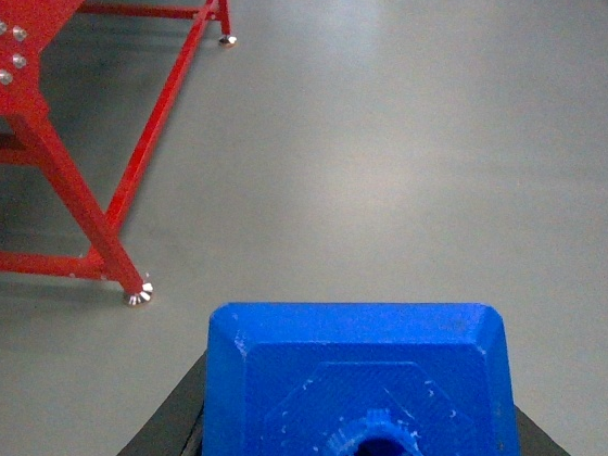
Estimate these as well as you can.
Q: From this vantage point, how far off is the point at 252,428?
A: 5.9cm
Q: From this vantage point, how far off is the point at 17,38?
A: 62.6cm
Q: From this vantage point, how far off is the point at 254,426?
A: 5.9cm
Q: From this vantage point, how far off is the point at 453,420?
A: 6.1cm
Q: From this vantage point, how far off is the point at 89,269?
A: 109.2cm
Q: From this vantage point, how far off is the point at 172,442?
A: 6.6cm
